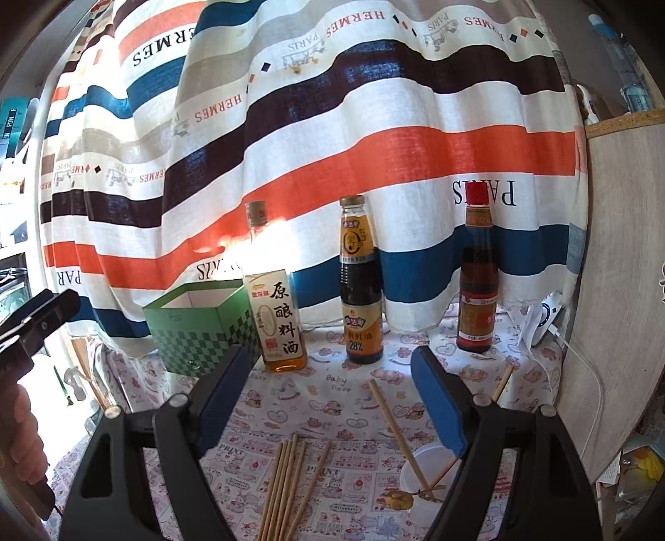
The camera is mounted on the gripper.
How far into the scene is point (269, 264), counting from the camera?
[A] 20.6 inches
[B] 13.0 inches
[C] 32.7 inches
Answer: B
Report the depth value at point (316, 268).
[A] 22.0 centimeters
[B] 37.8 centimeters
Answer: B
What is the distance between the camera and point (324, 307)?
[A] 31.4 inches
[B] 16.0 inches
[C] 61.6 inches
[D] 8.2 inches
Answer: B
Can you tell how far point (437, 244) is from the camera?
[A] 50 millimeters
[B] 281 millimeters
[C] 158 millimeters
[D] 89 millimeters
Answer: B
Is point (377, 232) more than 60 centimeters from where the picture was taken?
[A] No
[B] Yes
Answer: A
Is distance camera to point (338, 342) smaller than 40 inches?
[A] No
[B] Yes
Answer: B
